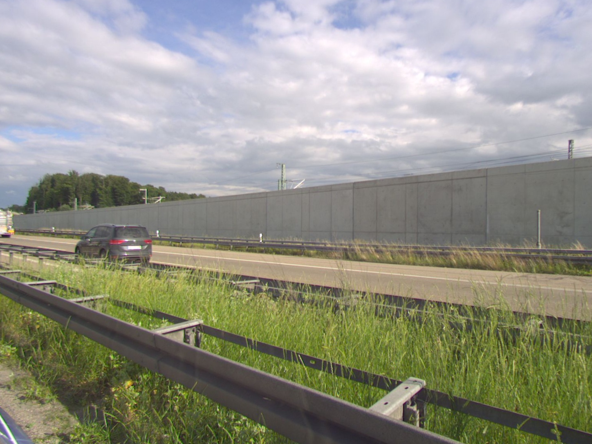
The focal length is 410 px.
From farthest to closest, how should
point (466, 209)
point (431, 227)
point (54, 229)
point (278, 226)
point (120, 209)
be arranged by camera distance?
point (54, 229)
point (120, 209)
point (278, 226)
point (431, 227)
point (466, 209)

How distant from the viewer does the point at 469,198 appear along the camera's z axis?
24.1 metres

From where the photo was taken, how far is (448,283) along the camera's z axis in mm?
11785

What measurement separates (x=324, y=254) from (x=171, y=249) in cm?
1209

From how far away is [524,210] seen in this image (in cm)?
2182

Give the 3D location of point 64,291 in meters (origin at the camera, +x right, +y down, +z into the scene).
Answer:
(-3.61, 1.06, 6.70)

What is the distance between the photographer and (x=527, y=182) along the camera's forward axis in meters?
21.7

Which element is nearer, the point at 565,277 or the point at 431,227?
the point at 565,277

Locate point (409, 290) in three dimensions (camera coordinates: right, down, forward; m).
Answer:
(2.88, 1.71, 10.19)

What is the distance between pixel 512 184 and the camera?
2231 centimetres

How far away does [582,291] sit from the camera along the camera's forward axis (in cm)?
1010

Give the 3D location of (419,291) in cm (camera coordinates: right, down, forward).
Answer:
(311, 170, 1005)

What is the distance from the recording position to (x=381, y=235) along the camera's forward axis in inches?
1125

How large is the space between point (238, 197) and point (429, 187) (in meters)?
20.5

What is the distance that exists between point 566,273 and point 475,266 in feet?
11.6

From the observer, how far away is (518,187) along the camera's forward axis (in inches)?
867

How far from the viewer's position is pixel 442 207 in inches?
996

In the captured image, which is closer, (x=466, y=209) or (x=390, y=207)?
(x=466, y=209)

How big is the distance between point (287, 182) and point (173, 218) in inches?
894

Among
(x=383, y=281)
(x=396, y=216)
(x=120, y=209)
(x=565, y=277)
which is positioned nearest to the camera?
(x=383, y=281)

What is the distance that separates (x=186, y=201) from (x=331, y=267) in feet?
109

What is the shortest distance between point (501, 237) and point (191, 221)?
3348 cm
